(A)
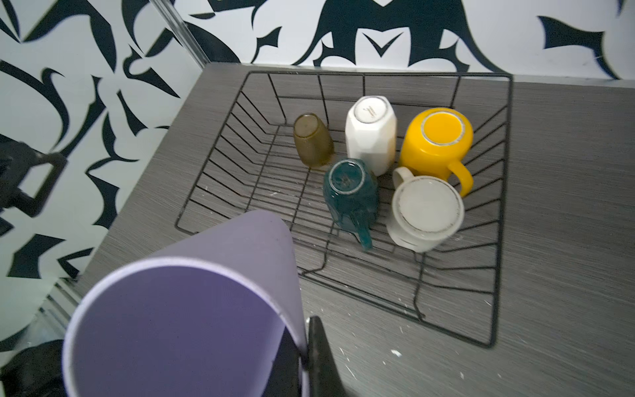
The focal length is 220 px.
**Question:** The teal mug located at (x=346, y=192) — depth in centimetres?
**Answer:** 28.2 cm

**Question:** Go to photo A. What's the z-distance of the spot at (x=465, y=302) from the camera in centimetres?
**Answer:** 32.2 cm

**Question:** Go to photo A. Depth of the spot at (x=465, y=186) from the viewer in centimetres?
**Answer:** 28.7 cm

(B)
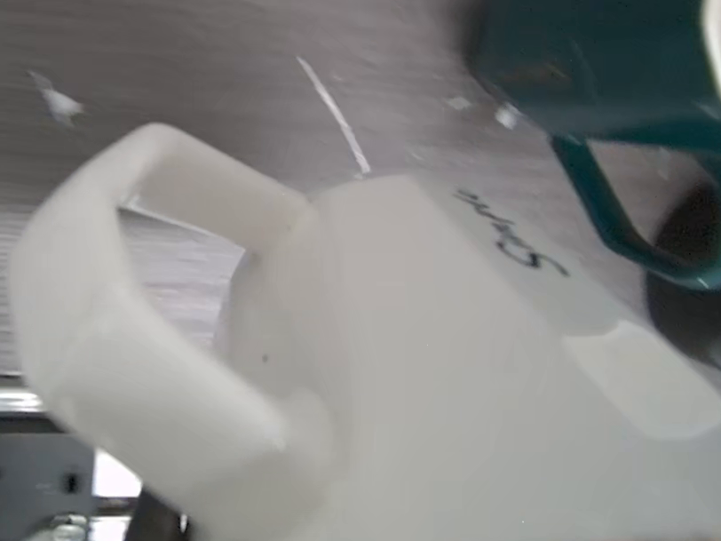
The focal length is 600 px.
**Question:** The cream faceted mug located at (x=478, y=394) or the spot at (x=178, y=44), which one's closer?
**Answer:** the cream faceted mug located at (x=478, y=394)

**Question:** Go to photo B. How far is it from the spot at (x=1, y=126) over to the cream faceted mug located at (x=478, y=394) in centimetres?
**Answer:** 19.3 cm

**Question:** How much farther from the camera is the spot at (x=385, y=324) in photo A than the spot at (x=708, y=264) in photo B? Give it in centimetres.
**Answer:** 13.3 cm

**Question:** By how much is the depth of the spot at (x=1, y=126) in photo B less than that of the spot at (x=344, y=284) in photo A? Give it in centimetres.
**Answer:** 18.8 cm

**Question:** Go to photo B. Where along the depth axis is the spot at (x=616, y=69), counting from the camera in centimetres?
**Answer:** 19.3 cm

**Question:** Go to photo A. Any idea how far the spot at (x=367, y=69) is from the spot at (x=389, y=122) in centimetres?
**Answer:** 32.0 cm

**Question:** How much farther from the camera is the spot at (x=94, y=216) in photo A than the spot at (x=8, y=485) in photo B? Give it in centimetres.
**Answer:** 41.6 cm

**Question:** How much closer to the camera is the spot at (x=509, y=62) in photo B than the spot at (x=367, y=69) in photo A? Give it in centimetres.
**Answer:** 31.7 cm

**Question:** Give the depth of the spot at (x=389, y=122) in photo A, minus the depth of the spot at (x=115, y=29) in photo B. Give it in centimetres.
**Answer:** 10.9 cm

